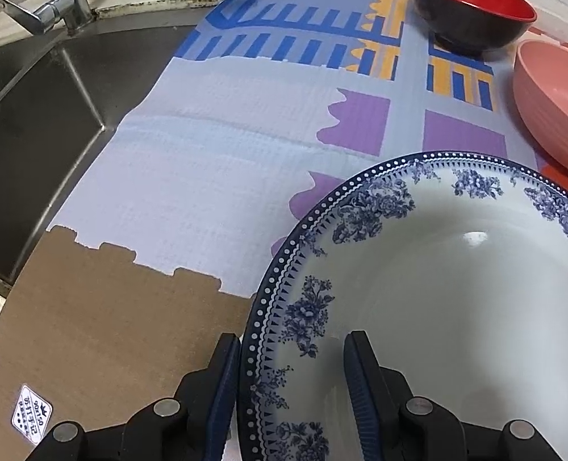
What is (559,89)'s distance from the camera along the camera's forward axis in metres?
0.200

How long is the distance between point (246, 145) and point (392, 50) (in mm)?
159

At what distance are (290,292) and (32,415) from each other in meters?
0.152

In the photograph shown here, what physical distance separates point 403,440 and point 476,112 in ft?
0.752

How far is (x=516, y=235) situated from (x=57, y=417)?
0.247 metres

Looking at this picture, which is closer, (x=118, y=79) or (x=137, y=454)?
(x=137, y=454)

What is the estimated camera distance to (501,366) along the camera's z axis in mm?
115

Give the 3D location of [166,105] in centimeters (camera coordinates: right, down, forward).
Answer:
(-8.6, -9.3, 23.6)

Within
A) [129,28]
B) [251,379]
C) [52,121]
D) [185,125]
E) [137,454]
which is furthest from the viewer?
[52,121]

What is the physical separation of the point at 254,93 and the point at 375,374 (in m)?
0.202

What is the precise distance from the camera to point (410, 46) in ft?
0.848

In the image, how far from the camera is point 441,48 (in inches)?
10.17

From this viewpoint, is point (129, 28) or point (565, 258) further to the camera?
point (129, 28)

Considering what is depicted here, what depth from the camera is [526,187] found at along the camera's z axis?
14.9 cm

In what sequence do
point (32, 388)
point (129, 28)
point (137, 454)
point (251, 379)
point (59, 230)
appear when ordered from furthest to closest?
point (129, 28) > point (59, 230) > point (32, 388) > point (251, 379) > point (137, 454)

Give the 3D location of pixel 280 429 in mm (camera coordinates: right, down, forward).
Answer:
(-1, 62, 96)

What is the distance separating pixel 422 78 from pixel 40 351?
12.21 inches

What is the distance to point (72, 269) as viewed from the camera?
0.171 metres

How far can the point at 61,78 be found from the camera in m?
0.411

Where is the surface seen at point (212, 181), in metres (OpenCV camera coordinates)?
(-0.040, -0.028, 0.192)

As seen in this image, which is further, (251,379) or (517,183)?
(517,183)

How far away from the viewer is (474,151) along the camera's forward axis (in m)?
0.196

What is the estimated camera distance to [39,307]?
15.9cm
